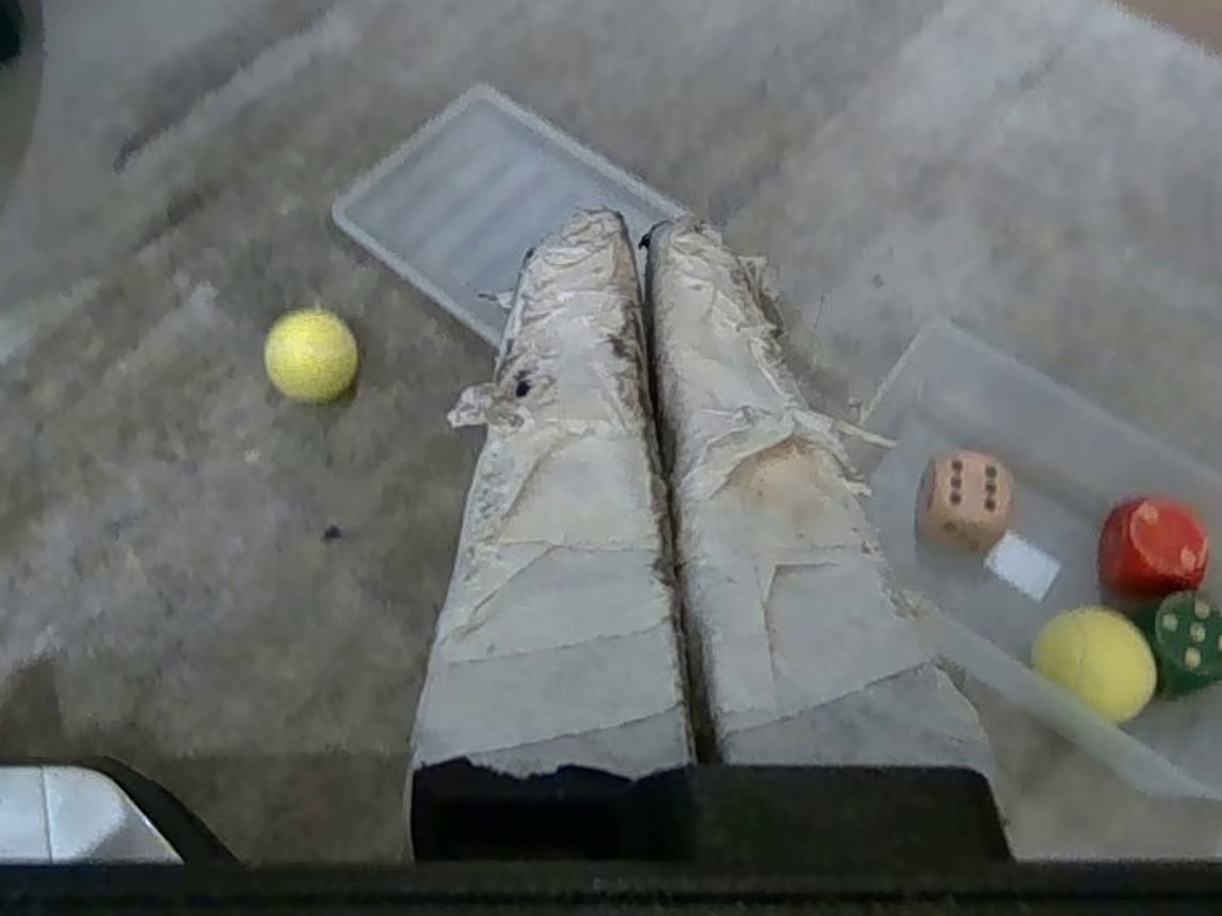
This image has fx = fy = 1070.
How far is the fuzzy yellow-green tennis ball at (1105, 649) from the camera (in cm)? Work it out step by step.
Real size: about 5.5 cm
Opposite edges: (1074, 694), (1127, 619)
Size in the image = sqrt((1127 - 1074)^2 + (694 - 619)^2) = 92 px
Depth = focal length * real size / size in the image = 1070 * 5.5 / 92 = 64.0 cm
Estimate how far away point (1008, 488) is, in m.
0.661
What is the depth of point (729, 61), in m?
0.931
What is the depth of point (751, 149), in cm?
87.9
